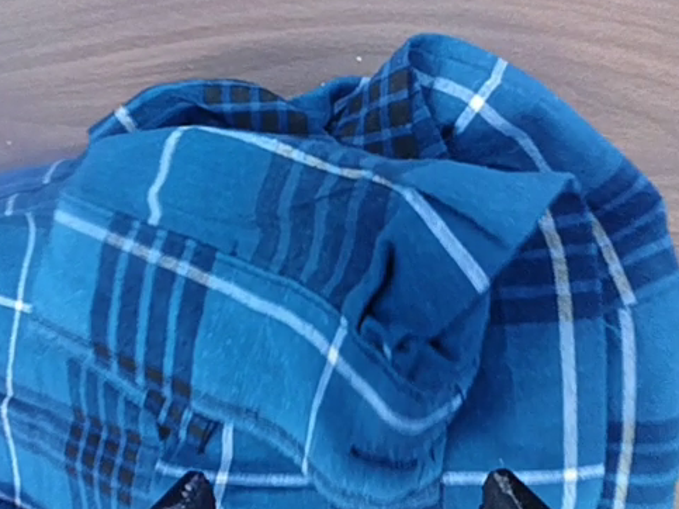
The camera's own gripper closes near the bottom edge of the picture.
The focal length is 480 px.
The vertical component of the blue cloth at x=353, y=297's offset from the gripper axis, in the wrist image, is 32 millimetres up.
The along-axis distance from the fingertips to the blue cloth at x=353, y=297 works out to 33 millimetres.
